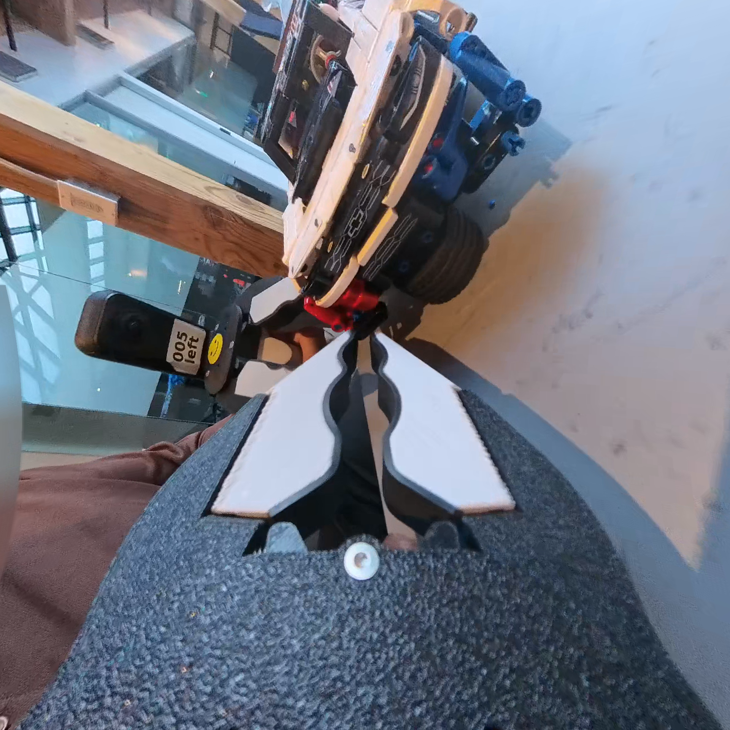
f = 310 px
Of the spot at pixel [146, 412] and the spot at pixel [564, 92], nearest the camera position is the spot at pixel [564, 92].
Of the spot at pixel [588, 283] and the spot at pixel [342, 44], the more distant from the viewpoint is the spot at pixel [342, 44].
Seen from the camera, the spot at pixel [580, 473] lies at a depth of 8.7 centimeters.
Seen from the camera, the spot at pixel [408, 260] lies further off than the spot at pixel [147, 567] by about 7.9 centimeters.
